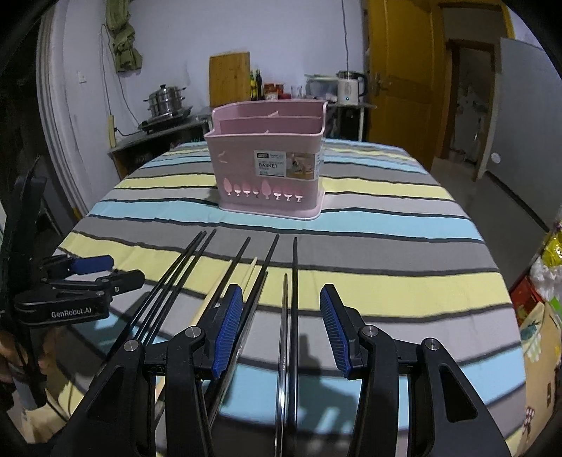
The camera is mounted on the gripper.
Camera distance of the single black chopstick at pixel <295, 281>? Close to 8 in.
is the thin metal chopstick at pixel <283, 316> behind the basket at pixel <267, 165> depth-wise nope
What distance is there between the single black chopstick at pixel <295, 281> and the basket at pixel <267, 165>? About 5 in apart.
